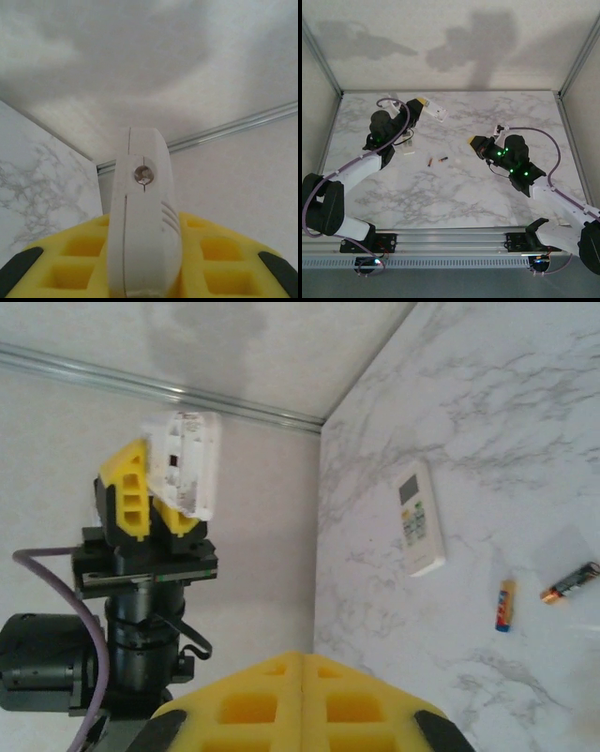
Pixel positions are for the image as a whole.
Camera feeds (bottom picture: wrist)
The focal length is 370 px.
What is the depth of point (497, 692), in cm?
30.9
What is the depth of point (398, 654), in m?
0.451
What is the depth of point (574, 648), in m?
0.255
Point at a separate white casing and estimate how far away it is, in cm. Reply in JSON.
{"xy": [182, 463], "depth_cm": 18.7}
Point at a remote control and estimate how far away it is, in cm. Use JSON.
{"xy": [418, 519], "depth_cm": 41.8}
